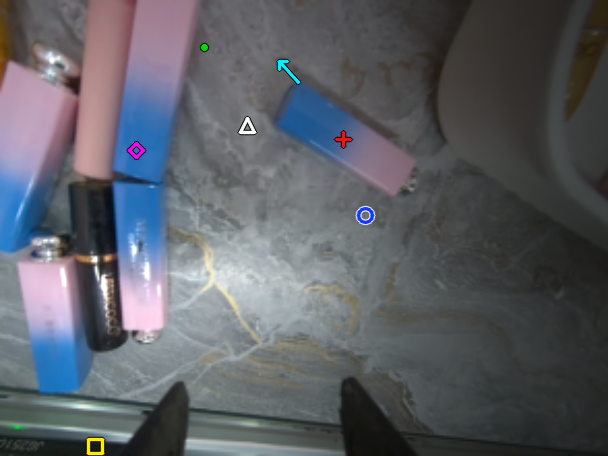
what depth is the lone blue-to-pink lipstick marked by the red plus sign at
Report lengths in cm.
roughly 12.8 cm
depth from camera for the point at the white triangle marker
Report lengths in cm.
roughly 13.1 cm
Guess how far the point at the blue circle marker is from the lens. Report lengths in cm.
roughly 16.5 cm
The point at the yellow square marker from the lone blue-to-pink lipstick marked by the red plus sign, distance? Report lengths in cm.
roughly 23.2 cm
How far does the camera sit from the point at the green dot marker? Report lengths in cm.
roughly 11.7 cm
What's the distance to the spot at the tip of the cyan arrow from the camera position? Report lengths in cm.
roughly 12.8 cm
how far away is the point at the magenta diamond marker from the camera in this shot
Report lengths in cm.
roughly 10.3 cm
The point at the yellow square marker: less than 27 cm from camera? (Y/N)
Y
